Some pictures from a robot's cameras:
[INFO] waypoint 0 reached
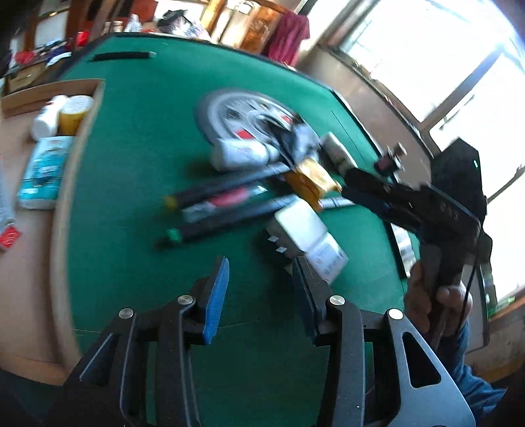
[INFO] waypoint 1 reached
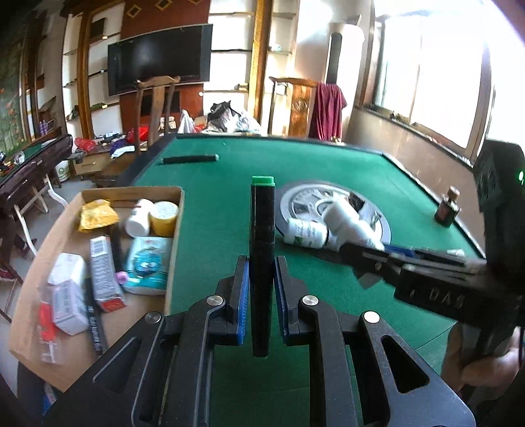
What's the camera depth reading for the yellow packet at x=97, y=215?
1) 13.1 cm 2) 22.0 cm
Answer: 2) 22.0 cm
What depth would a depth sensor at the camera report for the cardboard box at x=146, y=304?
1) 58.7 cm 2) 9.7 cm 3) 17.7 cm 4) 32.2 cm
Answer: 3) 17.7 cm
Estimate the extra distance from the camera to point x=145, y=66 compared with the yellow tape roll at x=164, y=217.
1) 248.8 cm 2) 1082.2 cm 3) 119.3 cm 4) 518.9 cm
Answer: 3) 119.3 cm
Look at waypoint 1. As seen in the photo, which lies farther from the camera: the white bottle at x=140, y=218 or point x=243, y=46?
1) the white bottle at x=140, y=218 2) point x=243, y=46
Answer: 2) point x=243, y=46
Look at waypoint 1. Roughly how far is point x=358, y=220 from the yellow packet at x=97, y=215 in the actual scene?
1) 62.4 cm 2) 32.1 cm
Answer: 2) 32.1 cm
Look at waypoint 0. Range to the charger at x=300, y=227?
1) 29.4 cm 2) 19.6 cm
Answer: 2) 19.6 cm
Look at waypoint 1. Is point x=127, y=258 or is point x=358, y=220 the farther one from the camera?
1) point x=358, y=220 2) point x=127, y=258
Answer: 2) point x=127, y=258
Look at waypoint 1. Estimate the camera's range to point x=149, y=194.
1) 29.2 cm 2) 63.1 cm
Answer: 1) 29.2 cm
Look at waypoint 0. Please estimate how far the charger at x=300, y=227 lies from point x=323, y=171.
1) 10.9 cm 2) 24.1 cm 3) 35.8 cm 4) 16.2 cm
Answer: 1) 10.9 cm
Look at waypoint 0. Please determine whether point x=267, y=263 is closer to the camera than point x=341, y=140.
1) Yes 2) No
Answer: 1) Yes
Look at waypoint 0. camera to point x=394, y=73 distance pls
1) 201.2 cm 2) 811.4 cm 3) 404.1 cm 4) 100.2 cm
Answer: 4) 100.2 cm
